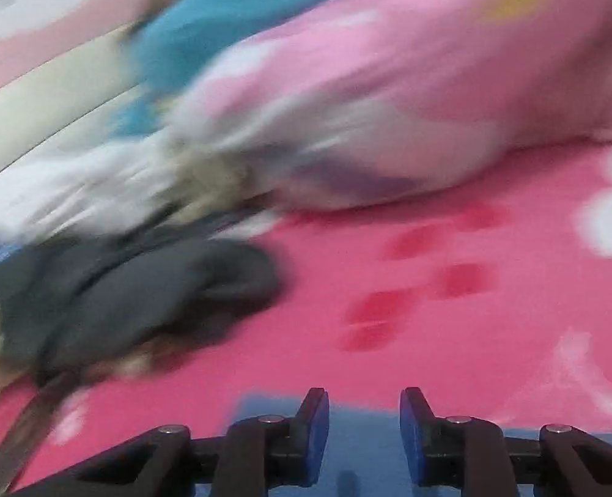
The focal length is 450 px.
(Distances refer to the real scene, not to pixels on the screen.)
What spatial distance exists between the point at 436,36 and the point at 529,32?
0.09m

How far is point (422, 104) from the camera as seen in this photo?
1.250ft

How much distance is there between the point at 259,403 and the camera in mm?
238

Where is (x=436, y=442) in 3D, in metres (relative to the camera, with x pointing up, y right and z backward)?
(-0.041, 0.027, -0.090)

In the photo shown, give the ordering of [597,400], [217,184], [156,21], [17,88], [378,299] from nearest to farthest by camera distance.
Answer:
[597,400] → [378,299] → [217,184] → [156,21] → [17,88]

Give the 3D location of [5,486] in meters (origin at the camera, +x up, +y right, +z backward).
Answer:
(-0.208, -0.291, -0.322)

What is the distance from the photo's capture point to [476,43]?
0.35 meters

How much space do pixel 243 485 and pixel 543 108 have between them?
1.572ft

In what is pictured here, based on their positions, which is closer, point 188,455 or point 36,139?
point 188,455

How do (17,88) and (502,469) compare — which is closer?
(502,469)

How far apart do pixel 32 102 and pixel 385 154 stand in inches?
39.72

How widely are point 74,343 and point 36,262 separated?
17.9 centimetres

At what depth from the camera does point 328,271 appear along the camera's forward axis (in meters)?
0.43

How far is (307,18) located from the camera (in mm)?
633

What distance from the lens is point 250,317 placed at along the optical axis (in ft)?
1.37

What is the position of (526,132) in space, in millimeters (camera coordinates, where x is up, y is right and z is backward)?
(130, 233, -449)

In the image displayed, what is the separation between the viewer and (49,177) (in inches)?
21.88

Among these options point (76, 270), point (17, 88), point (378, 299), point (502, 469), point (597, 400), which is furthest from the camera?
point (17, 88)

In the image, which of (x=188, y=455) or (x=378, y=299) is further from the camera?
(x=378, y=299)

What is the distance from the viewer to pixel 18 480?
333 mm

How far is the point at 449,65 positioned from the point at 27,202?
0.52 m

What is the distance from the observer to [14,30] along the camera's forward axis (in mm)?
968

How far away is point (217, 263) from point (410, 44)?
0.26 metres
